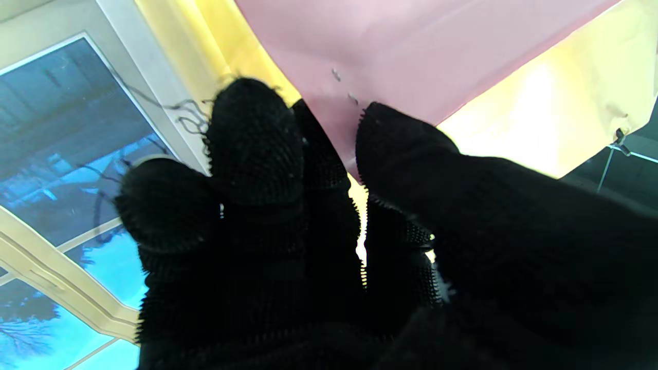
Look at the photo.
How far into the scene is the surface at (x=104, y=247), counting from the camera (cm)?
42.8 cm.
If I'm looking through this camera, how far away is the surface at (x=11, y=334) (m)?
0.436 m.
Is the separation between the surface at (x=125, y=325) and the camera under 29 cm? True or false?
False.
